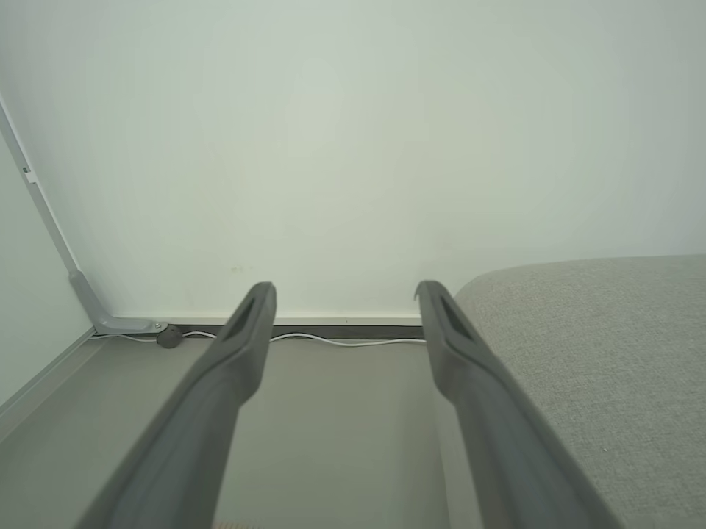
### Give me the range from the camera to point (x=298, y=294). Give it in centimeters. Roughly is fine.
Around 84 cm.

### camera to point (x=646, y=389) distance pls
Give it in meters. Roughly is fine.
Depth: 0.27 m.

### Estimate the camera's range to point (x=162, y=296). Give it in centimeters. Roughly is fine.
89 cm.

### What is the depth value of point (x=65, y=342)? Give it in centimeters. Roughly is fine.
Roughly 82 cm from the viewpoint.

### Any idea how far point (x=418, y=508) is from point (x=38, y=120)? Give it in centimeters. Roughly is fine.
It comes to 101 cm.

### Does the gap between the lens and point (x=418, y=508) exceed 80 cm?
No

